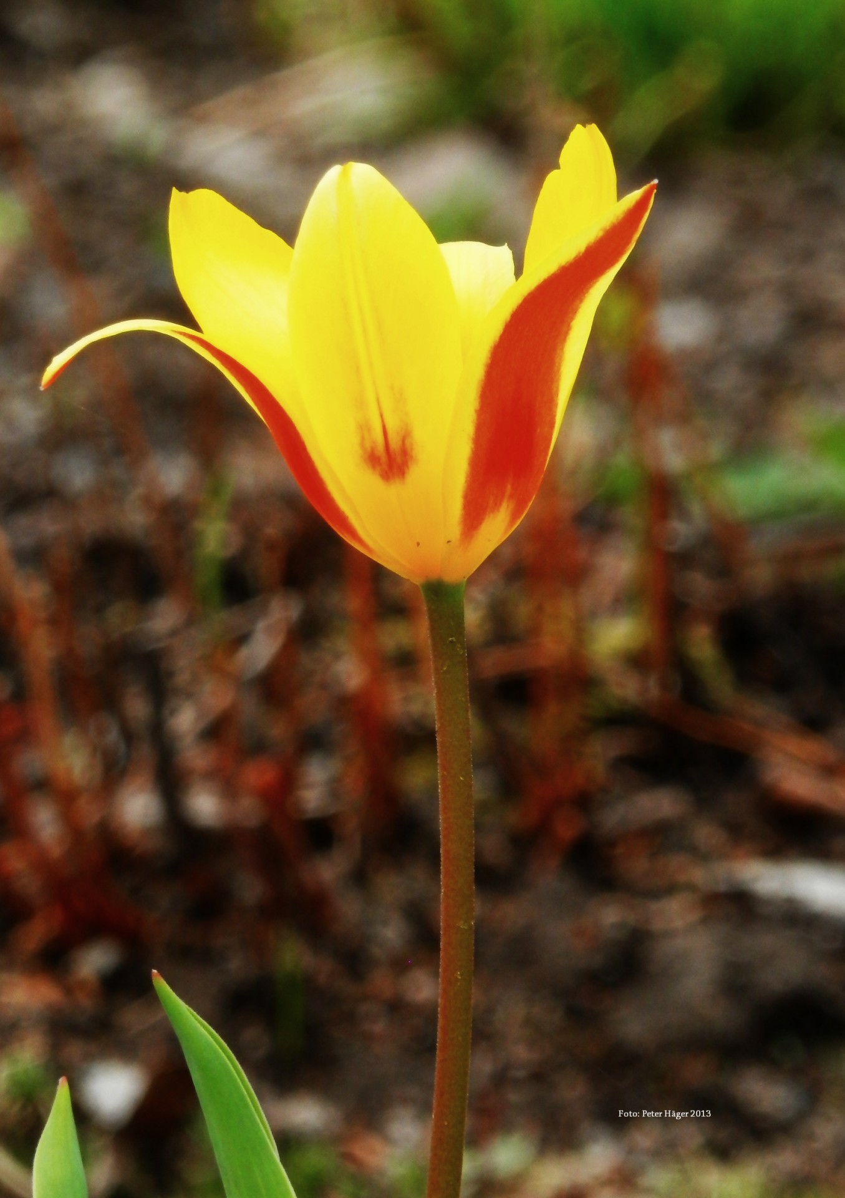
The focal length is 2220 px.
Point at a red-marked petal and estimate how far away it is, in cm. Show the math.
Position in the image: (536, 375)
Endpoints: (464, 540), (651, 185)
Span in the image = √((651 - 464)² + (540 - 185)²) = 401 px
Real span ≈ 4.8 cm
Depth = focal length · real span / span in the image = 2220 · 4.8 / 401 = 26.6 cm
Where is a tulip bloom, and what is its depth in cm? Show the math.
Position in the image: (402, 346)
Endpoints: (53, 360), (584, 346)
Span in the image = √((584 - 53)² + (360 - 346)²) = 531 px
Real span ≈ 6.4 cm
Depth = focal length · real span / span in the image = 2220 · 6.4 / 531 = 26.8 cm
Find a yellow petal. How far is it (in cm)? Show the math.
Position in the image: (378, 357)
Endpoints: (350, 163), (411, 576)
Span in the image = √((411 - 350)² + (576 - 163)²) = 417 px
Real span ≈ 5.0 cm
Depth = focal length · real span / span in the image = 2220 · 5.0 / 417 = 26.6 cm
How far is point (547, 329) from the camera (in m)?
0.27
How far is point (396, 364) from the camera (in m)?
0.27
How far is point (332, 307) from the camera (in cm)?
26.4
